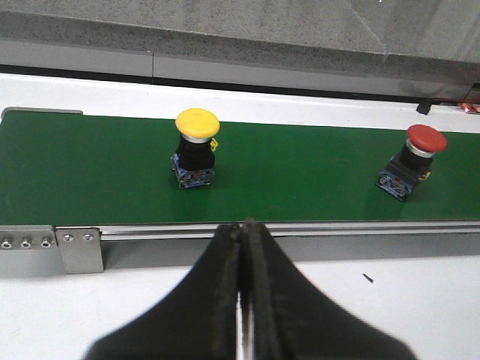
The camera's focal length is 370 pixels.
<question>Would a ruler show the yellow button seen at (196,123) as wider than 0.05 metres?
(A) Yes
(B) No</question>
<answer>B</answer>
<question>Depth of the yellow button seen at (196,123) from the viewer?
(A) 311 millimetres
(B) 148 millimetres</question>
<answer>A</answer>
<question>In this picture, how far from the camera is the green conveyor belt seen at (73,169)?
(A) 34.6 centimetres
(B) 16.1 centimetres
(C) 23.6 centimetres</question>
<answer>A</answer>
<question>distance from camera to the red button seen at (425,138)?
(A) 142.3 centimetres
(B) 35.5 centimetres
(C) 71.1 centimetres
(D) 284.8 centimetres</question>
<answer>B</answer>
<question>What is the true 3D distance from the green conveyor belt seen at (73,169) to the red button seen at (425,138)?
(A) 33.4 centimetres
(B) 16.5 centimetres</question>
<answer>A</answer>
